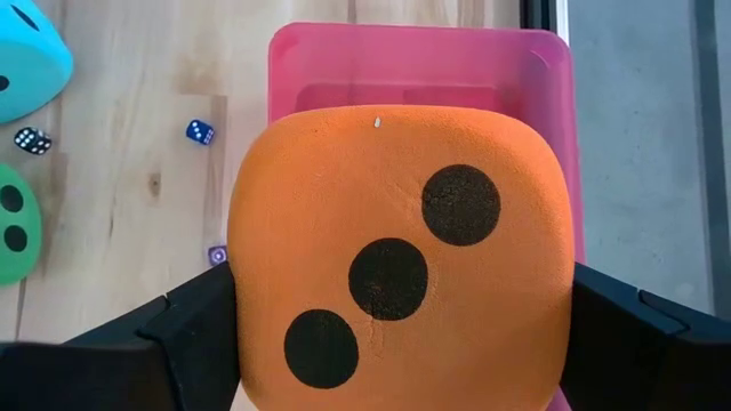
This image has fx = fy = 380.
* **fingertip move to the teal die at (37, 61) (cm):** left 21.1, then up 5.8, then forward 14.6
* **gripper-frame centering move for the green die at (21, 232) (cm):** left 22.7, then down 4.3
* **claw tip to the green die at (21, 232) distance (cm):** 25.9
